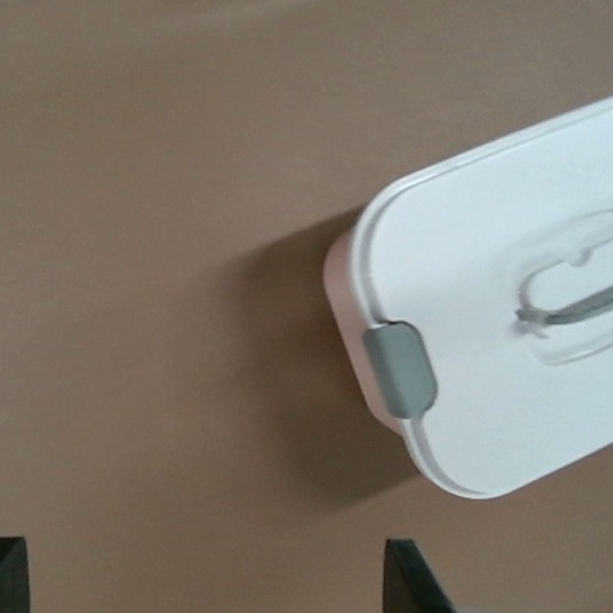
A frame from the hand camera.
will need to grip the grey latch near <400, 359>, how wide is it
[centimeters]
3.5
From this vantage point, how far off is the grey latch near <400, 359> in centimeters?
40.3
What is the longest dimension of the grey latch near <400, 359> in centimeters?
6.6
